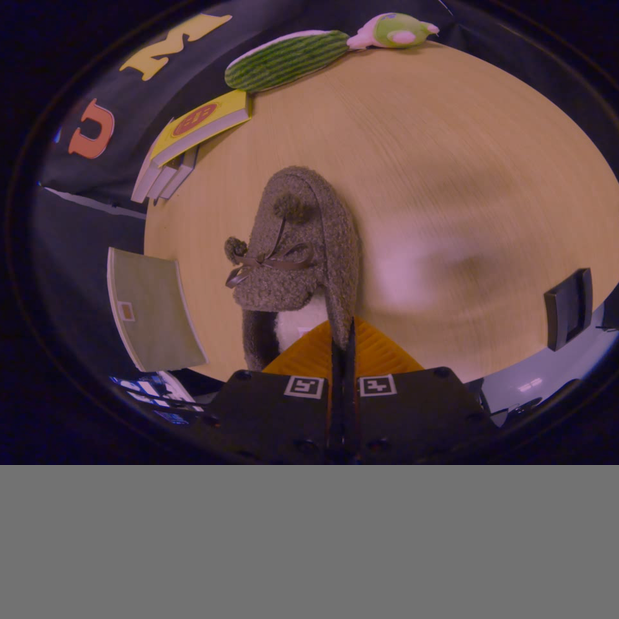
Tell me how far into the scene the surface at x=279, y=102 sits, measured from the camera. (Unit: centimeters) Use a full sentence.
The range from the camera to the surface at x=279, y=102 is 35.0cm.
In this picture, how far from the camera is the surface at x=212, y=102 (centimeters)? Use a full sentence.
From the look of it, the surface at x=212, y=102 is 40.1cm from the camera.
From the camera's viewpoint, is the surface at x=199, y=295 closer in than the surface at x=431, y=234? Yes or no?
no
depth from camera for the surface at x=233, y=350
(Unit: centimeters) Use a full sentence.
The depth of the surface at x=233, y=350 is 25.0cm.
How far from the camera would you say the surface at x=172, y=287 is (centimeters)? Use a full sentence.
The surface at x=172, y=287 is at a depth of 35.6cm.
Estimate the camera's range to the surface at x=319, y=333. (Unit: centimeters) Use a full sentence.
The distance between the lens and the surface at x=319, y=333 is 11.5cm.
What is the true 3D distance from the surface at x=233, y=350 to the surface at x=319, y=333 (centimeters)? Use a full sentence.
The real-world distance between the surface at x=233, y=350 and the surface at x=319, y=333 is approximately 22.6cm.
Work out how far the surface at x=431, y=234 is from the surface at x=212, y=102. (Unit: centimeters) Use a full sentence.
The Euclidean distance from the surface at x=431, y=234 to the surface at x=212, y=102 measures 60.8cm.
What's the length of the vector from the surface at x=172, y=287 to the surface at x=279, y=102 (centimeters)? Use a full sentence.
The surface at x=172, y=287 and the surface at x=279, y=102 sit about 49.6cm from each other.
